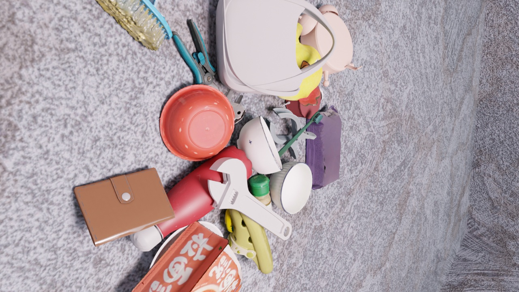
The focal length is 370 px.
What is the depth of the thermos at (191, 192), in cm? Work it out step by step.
Opposite edges: (133, 243), (245, 156)
Real span across the view ≈ 23.9 cm
Span in the image = √((245 − 133)² + (243 − 156)²) = 142 px
Distance = focal length × real span / span in the image = 370 × 23.9 / 142 = 62.3 cm
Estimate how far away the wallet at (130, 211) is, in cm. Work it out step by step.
Opposite edges: (83, 217), (163, 186)
Real span across the view ≈ 12.2 cm
Span in the image = √((163 − 83)² + (217 − 186)²) = 86 px
Distance = focal length × real span / span in the image = 370 × 12.2 / 86 = 52.5 cm
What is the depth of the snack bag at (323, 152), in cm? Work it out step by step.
Opposite edges: (325, 109), (323, 186)
Real span across the view ≈ 19.5 cm
Span in the image = √((325 − 323)² + (186 − 109)²) = 77 px
Distance = focal length × real span / span in the image = 370 × 19.5 / 77 = 93.7 cm
